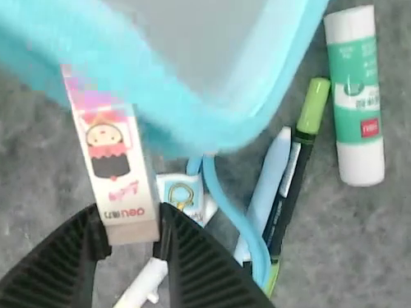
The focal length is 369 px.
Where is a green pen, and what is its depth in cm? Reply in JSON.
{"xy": [300, 144], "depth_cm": 18.4}
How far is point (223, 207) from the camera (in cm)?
19.0
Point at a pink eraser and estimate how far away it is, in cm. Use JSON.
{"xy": [111, 165], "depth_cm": 11.0}
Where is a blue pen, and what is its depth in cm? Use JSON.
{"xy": [265, 200], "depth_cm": 19.3}
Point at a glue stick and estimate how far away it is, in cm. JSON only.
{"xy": [355, 94], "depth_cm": 16.8}
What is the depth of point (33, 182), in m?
0.194
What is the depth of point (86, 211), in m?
0.121
